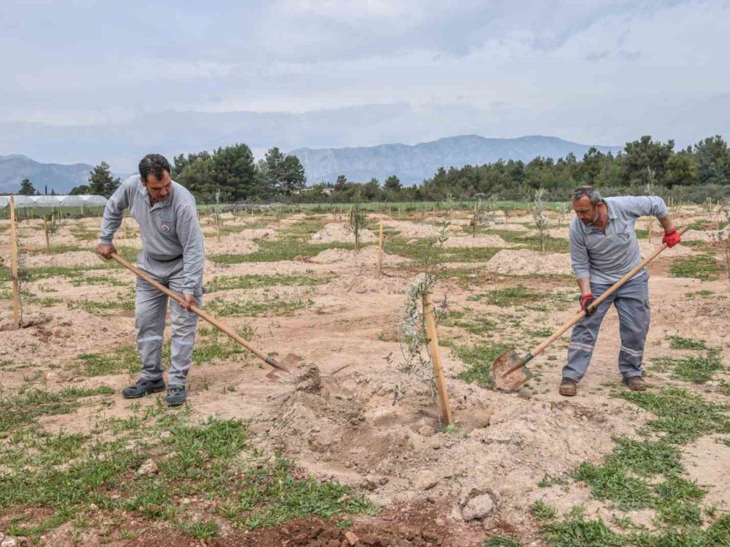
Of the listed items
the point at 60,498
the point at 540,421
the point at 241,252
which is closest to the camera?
the point at 60,498

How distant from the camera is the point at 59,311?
26.2 ft

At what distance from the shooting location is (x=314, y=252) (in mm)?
18270

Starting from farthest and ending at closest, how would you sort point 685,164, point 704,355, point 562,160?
1. point 562,160
2. point 685,164
3. point 704,355

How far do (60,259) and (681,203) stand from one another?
39.9m

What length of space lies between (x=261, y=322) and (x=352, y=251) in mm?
8316

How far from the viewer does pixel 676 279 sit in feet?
37.7

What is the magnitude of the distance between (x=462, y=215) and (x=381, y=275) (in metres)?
28.6

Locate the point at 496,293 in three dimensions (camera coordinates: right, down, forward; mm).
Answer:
(2291, 340, 10480)

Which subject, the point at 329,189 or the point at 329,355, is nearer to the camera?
the point at 329,355

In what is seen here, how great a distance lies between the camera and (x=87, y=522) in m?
3.13

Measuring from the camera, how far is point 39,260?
16501 millimetres

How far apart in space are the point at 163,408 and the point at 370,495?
2.14m

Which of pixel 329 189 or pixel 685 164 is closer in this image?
pixel 685 164

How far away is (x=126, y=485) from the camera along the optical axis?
3498 mm

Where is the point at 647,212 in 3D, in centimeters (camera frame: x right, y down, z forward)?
(246, -53, 522)

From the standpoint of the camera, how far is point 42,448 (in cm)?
402

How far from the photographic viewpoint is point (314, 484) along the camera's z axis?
11.4 ft

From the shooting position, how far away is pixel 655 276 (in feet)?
39.6

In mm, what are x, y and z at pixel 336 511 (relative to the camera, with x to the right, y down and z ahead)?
(-150, 1269, 3215)

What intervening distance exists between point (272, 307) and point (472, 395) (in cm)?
524

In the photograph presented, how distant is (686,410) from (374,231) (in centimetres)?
2143

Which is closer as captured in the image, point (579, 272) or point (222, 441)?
point (222, 441)
